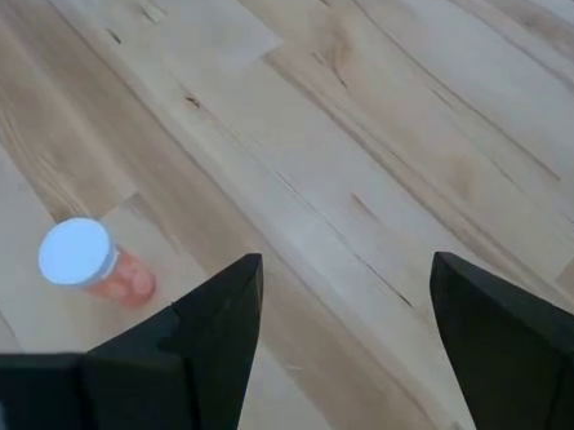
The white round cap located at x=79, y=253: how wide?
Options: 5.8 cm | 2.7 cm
2.7 cm

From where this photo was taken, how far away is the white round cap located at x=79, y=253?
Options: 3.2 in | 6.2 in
6.2 in

